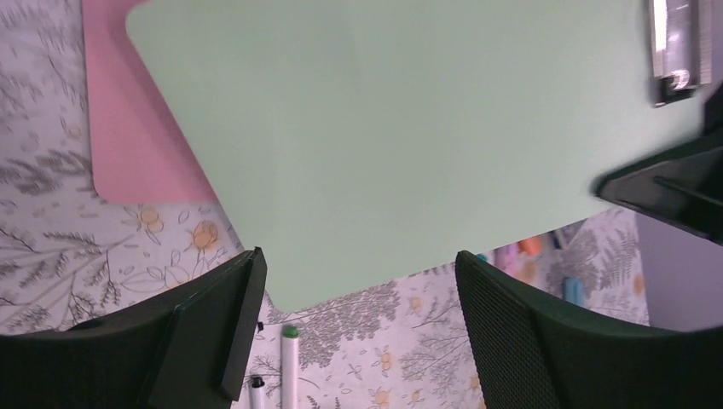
Which vertical rule-of-thirds line is the pink clipboard at column 136, row 128 nearer to: left or right?
1) right
2) left
2)
The pink clipboard at column 136, row 128 lands on which side, right or left, if the image is flipped top-to-bottom?
1) left
2) right
1)
